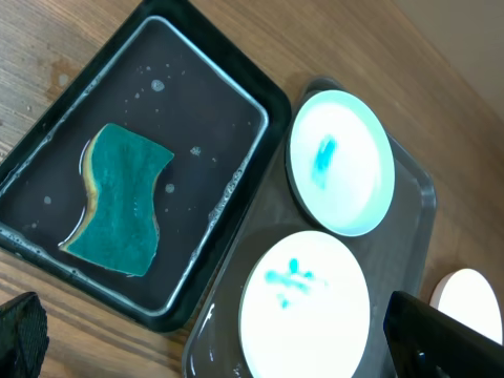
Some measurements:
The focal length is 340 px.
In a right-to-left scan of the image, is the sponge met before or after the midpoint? After.
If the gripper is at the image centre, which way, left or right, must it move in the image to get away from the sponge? Right.
